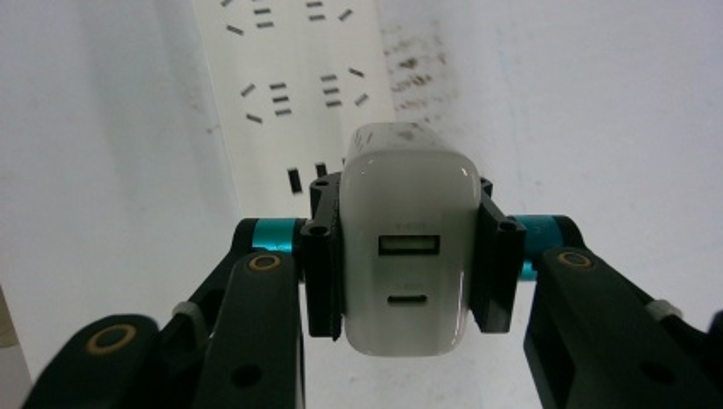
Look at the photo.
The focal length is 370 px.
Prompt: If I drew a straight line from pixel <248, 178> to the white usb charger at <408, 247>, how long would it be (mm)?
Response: 116 millimetres

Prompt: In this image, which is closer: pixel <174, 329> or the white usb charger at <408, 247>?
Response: pixel <174, 329>

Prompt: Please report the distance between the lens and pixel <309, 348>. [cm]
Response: 22.3 centimetres

